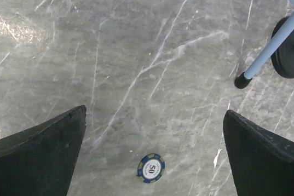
In reality, the small blue chip at column 151, row 168 is 1.5 inches wide.
The small blue chip at column 151, row 168 lies at roughly 12.4 inches from the camera.
